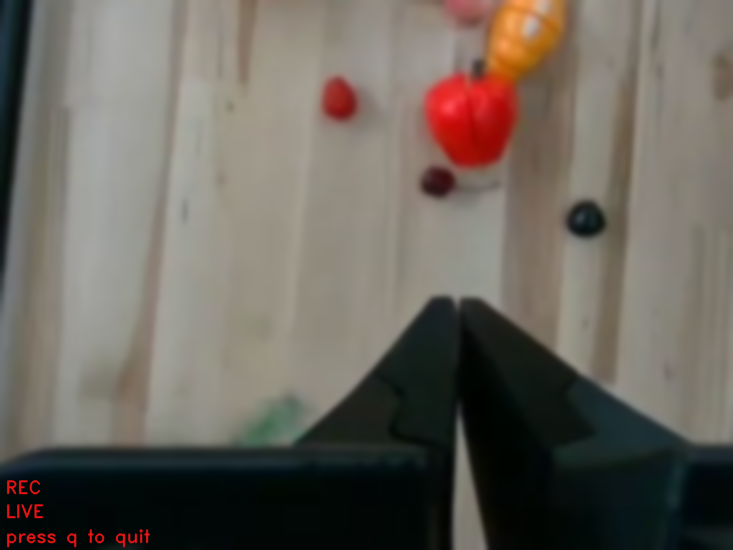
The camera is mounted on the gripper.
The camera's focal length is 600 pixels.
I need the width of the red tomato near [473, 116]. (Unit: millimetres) 54 mm
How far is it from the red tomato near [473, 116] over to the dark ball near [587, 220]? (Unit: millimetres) 106 mm
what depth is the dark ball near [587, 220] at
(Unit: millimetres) 391 mm
